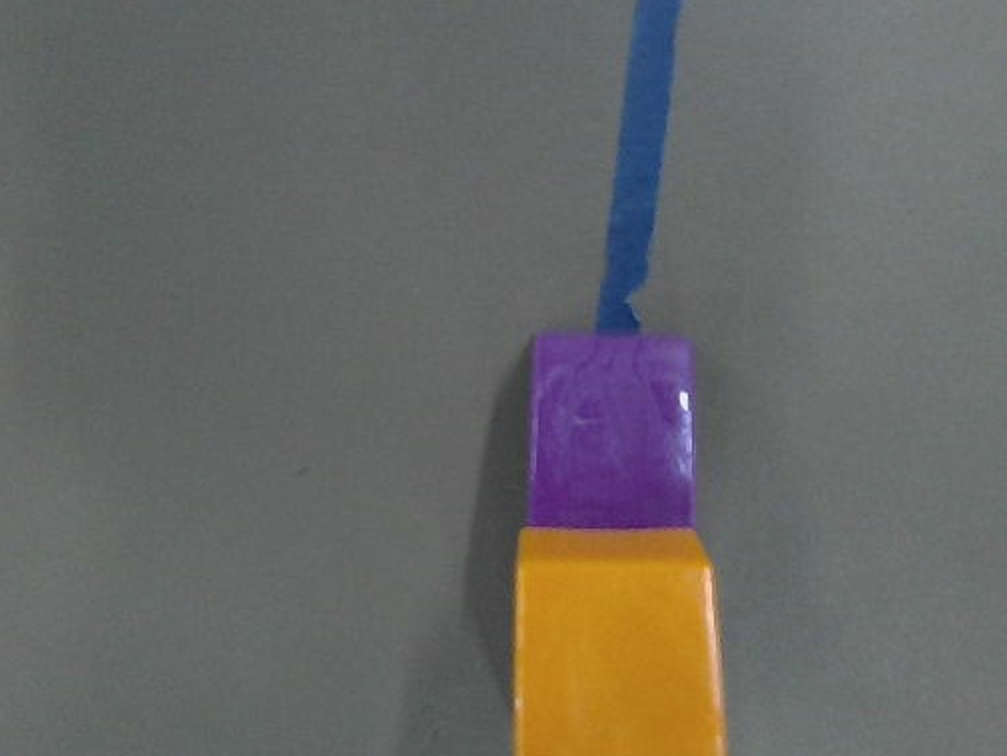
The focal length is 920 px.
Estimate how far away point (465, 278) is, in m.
0.20
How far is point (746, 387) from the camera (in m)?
0.20
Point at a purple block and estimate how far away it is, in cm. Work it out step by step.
Pixel: (613, 397)
Edges: (531, 430), (690, 430)
Apparent size = 690 - 531 = 159 px
Real size ≈ 3.1 cm
Distance = focal length × real size / apparent size = 920 × 3.1 / 159 = 17.9 cm
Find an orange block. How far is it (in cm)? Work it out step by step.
Pixel: (619, 667)
Edges: (515, 673), (720, 673)
Apparent size = 720 - 515 = 205 px
Real size ≈ 3.2 cm
Distance = focal length × real size / apparent size = 920 × 3.2 / 205 = 14.4 cm
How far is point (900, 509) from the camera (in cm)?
20.1
